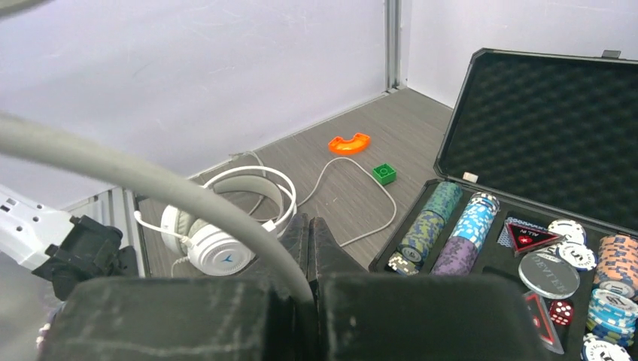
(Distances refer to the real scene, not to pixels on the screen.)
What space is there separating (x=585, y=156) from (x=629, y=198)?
0.070m

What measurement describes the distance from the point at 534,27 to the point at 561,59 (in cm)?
13.6

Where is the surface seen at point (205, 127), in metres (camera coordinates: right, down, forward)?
(-0.253, -0.131, 0.746)

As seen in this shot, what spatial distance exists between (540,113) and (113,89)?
73.4 cm

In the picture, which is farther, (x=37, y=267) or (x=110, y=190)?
(x=110, y=190)

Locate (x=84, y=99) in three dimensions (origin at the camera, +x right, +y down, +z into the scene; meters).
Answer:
(-0.431, -0.159, 0.603)

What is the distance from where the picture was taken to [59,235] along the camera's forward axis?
39.0 centimetres

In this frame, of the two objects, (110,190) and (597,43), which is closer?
(597,43)

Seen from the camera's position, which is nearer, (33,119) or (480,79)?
(480,79)

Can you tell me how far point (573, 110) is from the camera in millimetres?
449

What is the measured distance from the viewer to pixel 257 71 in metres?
0.734

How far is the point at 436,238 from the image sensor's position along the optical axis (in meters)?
0.433

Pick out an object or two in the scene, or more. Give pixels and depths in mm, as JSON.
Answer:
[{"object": "green brick", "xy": [384, 173], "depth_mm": 598}]

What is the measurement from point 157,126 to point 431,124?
0.597 m

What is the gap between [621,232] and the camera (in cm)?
40.1

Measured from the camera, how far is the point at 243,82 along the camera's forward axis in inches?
28.80

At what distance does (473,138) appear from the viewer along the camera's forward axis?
516mm

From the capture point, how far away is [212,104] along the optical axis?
28.53 inches
